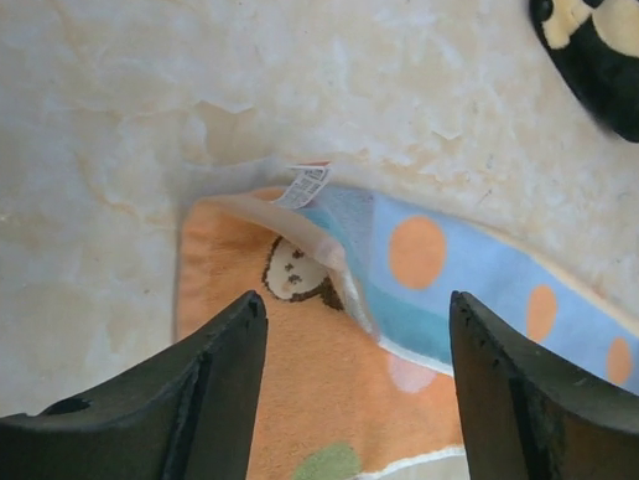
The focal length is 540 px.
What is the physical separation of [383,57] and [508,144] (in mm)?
123

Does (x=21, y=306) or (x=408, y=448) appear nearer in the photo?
(x=21, y=306)

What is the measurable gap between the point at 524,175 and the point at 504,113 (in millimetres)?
49

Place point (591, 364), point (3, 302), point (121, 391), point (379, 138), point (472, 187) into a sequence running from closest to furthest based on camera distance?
point (121, 391) < point (3, 302) < point (379, 138) < point (472, 187) < point (591, 364)

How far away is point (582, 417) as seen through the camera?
6.3 cm

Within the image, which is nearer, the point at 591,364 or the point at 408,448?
the point at 408,448

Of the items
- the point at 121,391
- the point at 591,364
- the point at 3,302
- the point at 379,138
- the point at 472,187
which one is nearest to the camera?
the point at 121,391

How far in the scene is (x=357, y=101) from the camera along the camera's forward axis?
0.296 m

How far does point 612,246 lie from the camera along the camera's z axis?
45.7cm

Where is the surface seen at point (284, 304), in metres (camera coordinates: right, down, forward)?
(-0.017, 0.033, 0.274)

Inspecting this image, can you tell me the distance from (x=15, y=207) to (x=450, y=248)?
0.232 m

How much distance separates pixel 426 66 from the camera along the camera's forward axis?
0.324 meters

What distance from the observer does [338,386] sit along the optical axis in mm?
294

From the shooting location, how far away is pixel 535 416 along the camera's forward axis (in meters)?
0.076

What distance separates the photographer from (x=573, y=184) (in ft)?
1.376

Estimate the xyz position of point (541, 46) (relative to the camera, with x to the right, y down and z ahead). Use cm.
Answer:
(16.8, -14.5, 38.8)

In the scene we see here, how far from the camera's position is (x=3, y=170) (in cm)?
20.7

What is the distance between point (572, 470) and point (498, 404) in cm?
3.3

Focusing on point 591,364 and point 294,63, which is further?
point 591,364

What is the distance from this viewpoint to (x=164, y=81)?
0.238 meters

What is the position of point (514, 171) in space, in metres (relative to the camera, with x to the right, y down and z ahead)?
(0.141, -0.049, 0.375)

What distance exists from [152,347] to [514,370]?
187 mm

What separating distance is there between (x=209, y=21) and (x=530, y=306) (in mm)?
283
